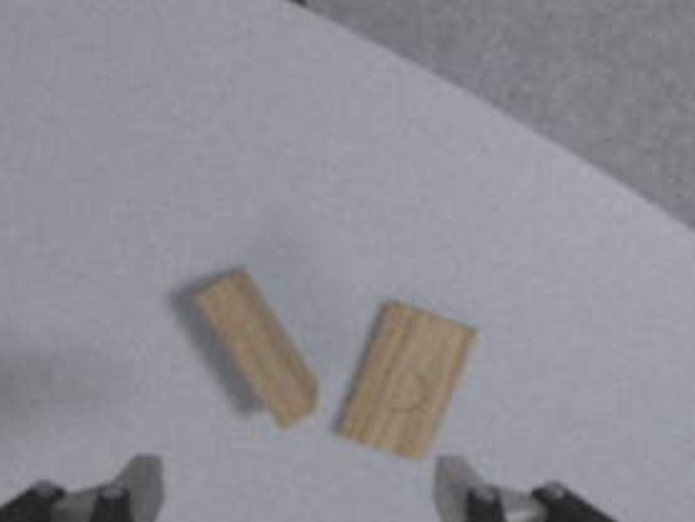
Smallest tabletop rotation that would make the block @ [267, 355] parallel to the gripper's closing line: 58 degrees
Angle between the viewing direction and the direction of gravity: 7 degrees
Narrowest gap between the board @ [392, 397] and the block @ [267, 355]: 2.2 centimetres
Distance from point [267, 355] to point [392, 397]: 9.7 centimetres
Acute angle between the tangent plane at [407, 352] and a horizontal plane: 0 degrees
